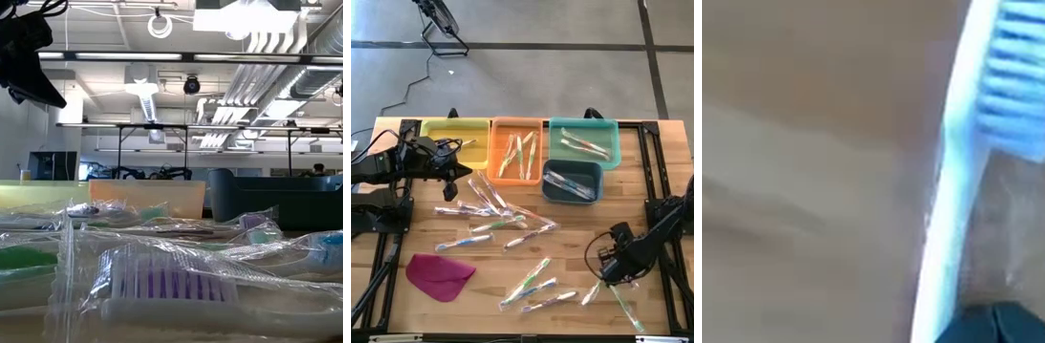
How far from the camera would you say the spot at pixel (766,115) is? About 10 centimeters
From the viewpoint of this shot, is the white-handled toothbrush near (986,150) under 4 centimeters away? No
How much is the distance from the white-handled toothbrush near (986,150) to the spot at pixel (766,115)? About 3 centimeters
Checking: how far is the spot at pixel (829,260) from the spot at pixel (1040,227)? About 3 centimeters
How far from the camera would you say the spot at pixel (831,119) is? About 10 centimeters
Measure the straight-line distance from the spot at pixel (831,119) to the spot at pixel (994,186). About 3 centimeters
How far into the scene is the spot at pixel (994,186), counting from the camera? About 10 centimeters
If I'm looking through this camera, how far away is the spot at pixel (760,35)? About 10 centimeters
